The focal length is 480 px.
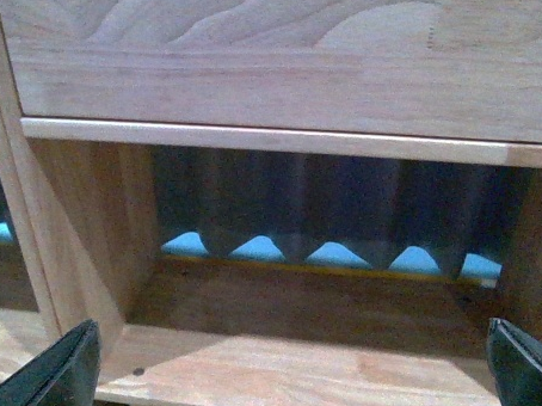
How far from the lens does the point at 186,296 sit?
2.416ft

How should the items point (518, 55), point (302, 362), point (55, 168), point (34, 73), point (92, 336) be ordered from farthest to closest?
point (302, 362), point (55, 168), point (34, 73), point (518, 55), point (92, 336)

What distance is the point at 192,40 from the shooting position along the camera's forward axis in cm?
34.8

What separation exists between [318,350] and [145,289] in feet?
0.954

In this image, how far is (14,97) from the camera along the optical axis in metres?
0.390

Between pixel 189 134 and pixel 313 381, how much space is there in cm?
37.0

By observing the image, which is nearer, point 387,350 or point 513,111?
point 513,111

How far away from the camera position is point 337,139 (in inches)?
14.52

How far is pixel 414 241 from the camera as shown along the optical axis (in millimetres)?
827

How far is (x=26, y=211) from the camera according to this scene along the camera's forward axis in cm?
43.0

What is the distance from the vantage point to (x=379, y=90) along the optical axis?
1.148 ft

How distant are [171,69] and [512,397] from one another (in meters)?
0.325

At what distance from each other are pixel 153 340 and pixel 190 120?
37.8 centimetres

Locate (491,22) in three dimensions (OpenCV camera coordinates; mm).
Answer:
(144, -118, 323)

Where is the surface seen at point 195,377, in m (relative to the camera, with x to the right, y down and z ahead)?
(-0.096, 0.222, 0.586)

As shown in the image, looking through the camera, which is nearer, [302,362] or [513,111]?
[513,111]

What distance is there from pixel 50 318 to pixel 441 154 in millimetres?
422

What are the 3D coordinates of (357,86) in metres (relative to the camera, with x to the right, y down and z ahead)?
(0.062, -0.084, 0.350)

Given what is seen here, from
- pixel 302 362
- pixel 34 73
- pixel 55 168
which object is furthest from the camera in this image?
pixel 302 362

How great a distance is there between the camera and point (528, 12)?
0.319 m

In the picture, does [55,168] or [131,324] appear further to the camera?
[131,324]

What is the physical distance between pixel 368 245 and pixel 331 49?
1.777 feet

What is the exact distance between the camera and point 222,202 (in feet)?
2.696
